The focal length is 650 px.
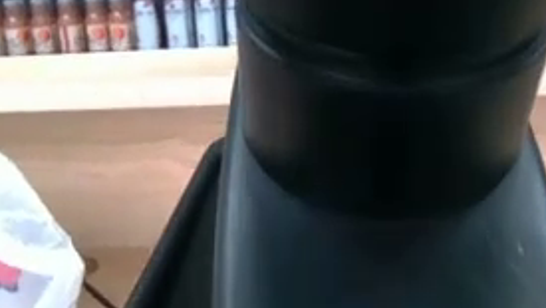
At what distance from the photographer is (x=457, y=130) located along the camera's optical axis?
0.218 feet

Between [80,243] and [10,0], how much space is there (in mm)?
1429

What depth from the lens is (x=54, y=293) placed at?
1.143ft

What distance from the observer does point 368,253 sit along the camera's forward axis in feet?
0.233

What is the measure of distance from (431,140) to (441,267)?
1.4 centimetres

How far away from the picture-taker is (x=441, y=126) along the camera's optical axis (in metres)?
0.066

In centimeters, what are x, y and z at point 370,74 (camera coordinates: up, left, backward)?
(0.7, -0.9, -6.3)

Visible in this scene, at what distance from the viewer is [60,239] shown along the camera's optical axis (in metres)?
0.377

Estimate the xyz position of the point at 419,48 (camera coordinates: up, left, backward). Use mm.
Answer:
(10, -14, -61)

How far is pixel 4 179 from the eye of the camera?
0.393 metres

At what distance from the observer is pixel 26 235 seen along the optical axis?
378mm

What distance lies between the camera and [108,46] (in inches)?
73.96

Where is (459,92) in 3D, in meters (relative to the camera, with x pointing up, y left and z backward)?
(0.006, -0.018, -0.064)

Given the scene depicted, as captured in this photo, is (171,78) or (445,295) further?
(171,78)

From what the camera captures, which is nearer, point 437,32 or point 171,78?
point 437,32

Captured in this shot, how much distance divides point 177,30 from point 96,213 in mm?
1344

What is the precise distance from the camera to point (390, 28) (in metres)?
0.060

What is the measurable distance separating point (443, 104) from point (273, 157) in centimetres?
2.1

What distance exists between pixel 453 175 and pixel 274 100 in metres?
0.021

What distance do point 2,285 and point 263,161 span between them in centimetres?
39.1
